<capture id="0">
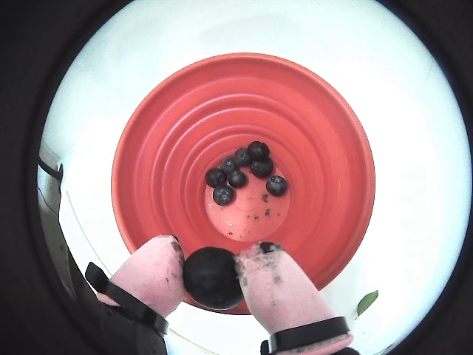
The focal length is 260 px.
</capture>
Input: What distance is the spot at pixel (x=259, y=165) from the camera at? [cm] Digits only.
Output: 19.8
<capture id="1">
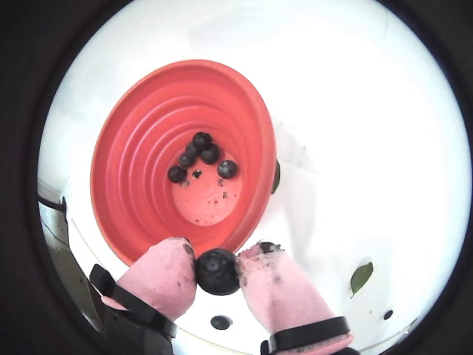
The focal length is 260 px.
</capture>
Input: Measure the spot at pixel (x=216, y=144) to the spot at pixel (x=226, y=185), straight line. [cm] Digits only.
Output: 3.9
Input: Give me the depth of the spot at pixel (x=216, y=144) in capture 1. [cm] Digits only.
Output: 23.2
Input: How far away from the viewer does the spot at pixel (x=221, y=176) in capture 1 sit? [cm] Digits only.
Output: 23.3
